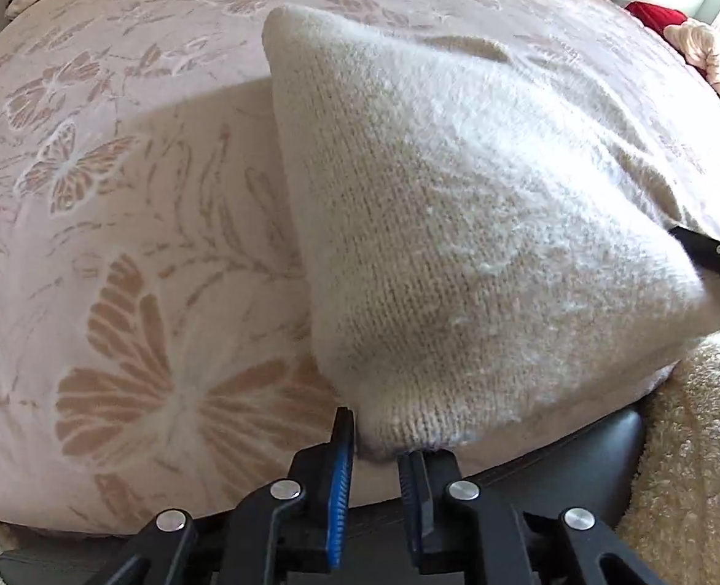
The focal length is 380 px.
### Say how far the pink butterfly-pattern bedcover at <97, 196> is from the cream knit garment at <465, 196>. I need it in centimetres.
That's roughly 20.7 cm.

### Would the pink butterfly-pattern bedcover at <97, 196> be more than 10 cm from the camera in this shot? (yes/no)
Yes

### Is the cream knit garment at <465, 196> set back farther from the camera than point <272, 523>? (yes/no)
Yes

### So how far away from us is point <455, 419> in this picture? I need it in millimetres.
93 mm.

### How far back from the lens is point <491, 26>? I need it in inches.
Roughly 14.3 in from the viewpoint.

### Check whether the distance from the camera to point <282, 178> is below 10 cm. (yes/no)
No

